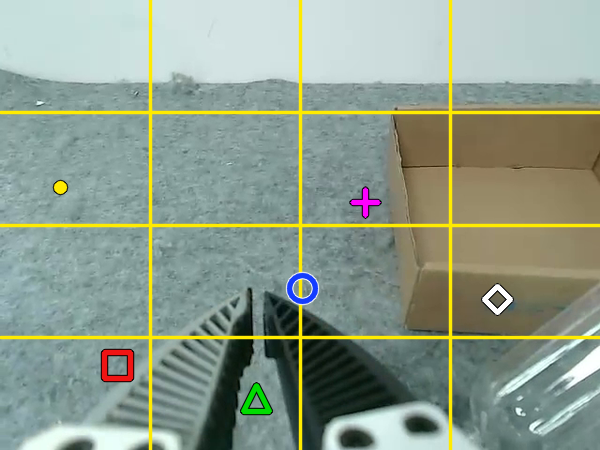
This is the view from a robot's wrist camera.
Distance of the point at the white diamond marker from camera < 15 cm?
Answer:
No.
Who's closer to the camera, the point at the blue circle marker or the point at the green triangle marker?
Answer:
point at the green triangle marker
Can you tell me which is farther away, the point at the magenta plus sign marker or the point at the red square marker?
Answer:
point at the magenta plus sign marker
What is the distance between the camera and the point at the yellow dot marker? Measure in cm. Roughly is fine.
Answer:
42
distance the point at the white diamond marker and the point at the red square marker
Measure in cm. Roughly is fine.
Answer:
24
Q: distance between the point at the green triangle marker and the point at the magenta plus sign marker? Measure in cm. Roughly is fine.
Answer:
20
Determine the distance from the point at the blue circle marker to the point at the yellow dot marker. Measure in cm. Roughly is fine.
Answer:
27
